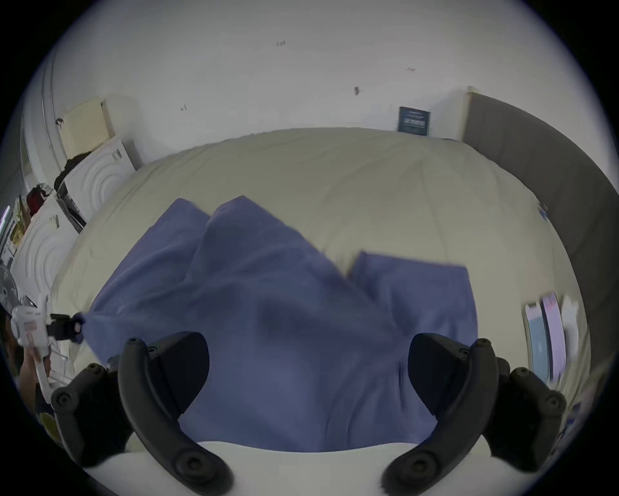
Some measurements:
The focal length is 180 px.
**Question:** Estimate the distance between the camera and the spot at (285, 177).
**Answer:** About 0.390 metres.

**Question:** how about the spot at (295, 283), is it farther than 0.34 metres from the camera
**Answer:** Nope

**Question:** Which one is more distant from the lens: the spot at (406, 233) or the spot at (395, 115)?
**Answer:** The spot at (395, 115) is further away.

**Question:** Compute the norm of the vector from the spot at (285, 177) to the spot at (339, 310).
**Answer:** Around 0.316 metres, point to point.

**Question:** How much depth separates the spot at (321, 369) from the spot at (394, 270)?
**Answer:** Something like 0.065 metres.

